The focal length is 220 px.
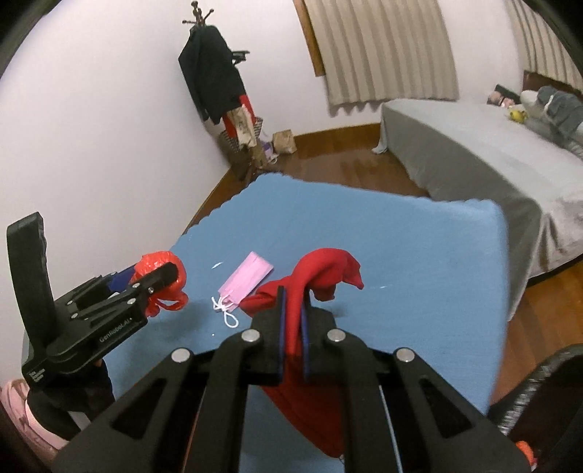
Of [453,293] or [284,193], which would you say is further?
[284,193]

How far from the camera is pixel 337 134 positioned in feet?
7.212

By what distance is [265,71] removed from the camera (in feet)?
5.987

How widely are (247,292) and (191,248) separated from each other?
8.24 inches

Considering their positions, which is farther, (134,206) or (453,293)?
(134,206)

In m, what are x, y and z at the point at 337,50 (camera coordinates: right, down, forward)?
(0.435, -1.848, 1.562)

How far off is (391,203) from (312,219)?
147 mm

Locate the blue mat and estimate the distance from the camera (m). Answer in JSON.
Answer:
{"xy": [383, 233], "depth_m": 0.318}

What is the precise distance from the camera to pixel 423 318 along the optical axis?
0.665 feet

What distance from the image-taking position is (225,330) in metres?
0.257

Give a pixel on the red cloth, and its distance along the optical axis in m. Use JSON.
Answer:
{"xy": [328, 269], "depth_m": 0.125}

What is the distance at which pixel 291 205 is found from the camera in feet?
1.472

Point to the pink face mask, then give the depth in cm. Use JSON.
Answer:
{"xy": [246, 278], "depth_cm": 29.7}

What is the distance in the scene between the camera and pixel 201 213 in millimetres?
1404

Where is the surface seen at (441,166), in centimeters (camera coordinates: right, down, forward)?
(75.2, -36.5, 90.6)

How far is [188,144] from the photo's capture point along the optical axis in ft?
4.376

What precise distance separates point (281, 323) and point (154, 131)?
1366mm

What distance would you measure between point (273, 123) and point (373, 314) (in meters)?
2.438

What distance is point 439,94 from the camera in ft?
5.481

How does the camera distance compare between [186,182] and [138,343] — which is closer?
[138,343]
